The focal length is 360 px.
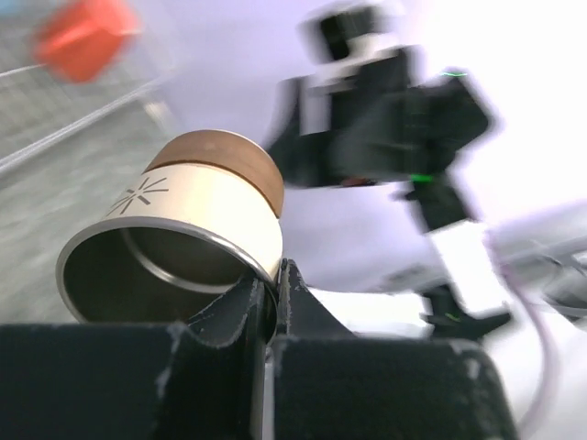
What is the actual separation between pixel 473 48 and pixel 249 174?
0.625 meters

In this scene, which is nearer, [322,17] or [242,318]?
[242,318]

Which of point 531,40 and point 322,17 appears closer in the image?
point 322,17

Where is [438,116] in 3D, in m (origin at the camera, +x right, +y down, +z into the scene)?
(0.137, -0.099, 0.334)

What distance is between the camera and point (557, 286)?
76.8cm

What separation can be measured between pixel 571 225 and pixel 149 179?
88.6 cm

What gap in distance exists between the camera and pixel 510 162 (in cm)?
69.6

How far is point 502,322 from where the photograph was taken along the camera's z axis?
0.465 m

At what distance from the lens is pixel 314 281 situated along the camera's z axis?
0.941 m

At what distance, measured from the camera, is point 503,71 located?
0.615 metres

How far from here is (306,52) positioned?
0.651m

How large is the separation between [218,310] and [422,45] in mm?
664

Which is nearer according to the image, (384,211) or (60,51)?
(60,51)

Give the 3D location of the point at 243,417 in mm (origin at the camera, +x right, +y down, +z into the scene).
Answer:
(-9, 37, 67)

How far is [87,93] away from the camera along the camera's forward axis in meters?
0.555

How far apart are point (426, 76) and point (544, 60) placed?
18.7cm

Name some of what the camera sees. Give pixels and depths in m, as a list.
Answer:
- orange mug (87, 38): 0.434 m

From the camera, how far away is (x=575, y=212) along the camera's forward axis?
2.385 ft
